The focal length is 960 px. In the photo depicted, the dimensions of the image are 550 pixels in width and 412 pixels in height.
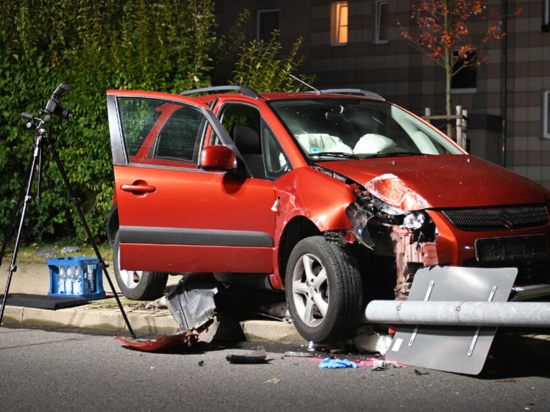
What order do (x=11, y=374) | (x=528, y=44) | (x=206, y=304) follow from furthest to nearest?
1. (x=528, y=44)
2. (x=206, y=304)
3. (x=11, y=374)

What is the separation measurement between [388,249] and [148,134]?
2577 mm

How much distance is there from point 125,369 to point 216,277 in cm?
173

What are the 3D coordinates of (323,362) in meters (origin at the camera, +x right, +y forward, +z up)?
(0.33, 6.47, -1.06)

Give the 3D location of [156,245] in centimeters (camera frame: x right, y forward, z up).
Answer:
(-96, 778, -32)

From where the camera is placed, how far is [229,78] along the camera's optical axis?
14380 mm

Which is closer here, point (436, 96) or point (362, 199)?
point (362, 199)

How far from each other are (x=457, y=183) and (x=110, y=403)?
2.85m

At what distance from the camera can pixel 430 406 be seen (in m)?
5.28

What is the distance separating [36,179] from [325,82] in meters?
17.0

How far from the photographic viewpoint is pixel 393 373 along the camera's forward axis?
6171 millimetres

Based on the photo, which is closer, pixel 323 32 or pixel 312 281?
pixel 312 281

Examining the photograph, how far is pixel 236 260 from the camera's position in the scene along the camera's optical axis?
746 centimetres

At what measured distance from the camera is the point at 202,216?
7606 mm

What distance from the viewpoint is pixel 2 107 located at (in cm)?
1396

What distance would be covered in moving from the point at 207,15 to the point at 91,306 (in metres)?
5.61

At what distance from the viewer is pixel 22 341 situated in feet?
24.9

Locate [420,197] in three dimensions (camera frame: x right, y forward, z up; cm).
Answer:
(98, 647, 6)

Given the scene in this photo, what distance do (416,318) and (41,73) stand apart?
8888 mm

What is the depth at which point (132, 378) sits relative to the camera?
6135 mm

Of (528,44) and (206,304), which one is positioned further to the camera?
(528,44)

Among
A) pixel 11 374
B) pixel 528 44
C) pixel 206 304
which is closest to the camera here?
pixel 11 374

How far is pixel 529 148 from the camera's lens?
27.0 metres
